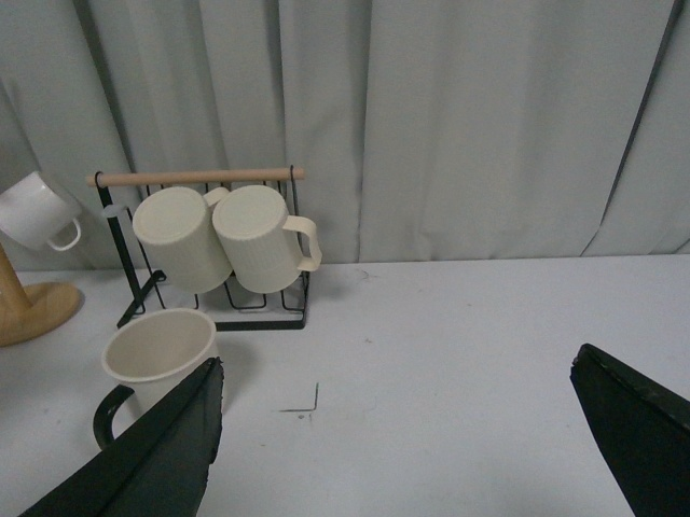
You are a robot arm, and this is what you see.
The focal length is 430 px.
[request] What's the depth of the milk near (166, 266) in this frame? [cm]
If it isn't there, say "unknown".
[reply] unknown
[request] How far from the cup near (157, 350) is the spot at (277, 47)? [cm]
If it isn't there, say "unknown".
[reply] The cup near (157, 350) lies at a distance from the spot at (277, 47) of about 33.7 centimetres.
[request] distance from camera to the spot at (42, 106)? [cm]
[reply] The camera sees the spot at (42, 106) at a depth of 48.5 centimetres.
